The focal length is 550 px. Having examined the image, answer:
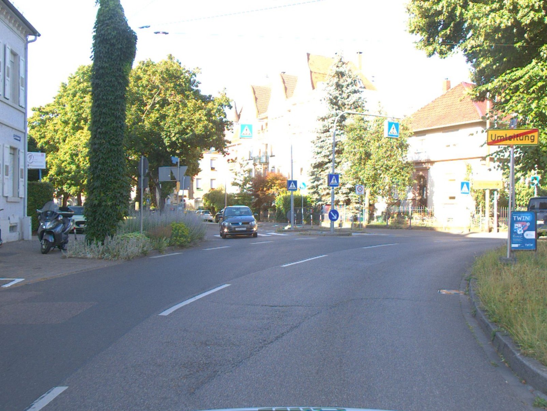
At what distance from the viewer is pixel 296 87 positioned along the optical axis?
218 feet

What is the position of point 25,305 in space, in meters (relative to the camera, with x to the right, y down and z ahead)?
(-3.57, 1.37, 7.96)

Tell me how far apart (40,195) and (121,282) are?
19034mm

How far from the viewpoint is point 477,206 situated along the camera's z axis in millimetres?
36292

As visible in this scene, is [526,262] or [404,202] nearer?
[526,262]

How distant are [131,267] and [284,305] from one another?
5764mm

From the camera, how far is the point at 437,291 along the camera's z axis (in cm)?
926

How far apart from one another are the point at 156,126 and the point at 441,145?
859 inches

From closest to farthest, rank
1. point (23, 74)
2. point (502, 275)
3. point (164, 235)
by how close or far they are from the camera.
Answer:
point (502, 275) → point (164, 235) → point (23, 74)

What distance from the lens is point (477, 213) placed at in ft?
119

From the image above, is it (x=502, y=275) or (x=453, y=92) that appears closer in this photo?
(x=502, y=275)

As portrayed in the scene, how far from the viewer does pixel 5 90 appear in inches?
816

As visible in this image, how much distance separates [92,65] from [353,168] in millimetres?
26504

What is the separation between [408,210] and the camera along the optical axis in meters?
45.1

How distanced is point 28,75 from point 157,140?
15459 millimetres

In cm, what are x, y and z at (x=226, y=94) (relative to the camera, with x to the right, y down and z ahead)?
(-335, -760, 3946)

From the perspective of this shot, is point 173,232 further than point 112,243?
Yes

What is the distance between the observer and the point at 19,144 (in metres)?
22.4

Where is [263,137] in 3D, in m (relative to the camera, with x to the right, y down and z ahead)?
(-1.41, -9.07, 77.63)

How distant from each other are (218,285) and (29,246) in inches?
464

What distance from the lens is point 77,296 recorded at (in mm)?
8664

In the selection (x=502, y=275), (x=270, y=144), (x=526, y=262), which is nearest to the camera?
(x=502, y=275)

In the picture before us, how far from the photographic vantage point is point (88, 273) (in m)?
11.7
